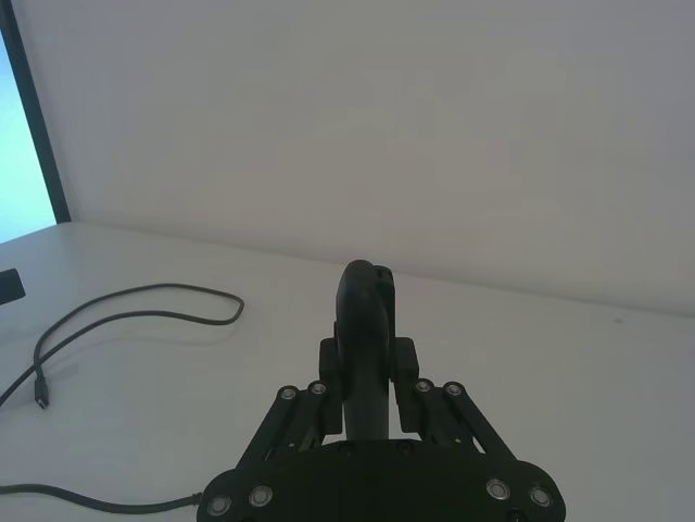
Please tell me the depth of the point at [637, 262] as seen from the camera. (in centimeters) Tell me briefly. The z-distance from the camera to the point at [637, 262] is 54.0 centimeters.
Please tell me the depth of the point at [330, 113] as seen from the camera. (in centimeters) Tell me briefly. The z-distance from the camera to the point at [330, 113] is 58.3 centimeters.
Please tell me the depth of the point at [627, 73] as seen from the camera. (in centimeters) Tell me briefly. The z-distance from the camera to the point at [627, 73] is 45.6 centimeters.
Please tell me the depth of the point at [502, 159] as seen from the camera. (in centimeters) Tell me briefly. The z-distance from the camera to the point at [502, 159] is 53.9 centimeters.
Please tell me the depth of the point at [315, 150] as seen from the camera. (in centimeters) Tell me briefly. The z-distance from the camera to the point at [315, 150] is 61.4 centimeters.
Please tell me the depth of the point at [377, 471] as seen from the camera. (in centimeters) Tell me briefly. The z-distance from the camera to the point at [377, 471] is 10.5 centimeters.
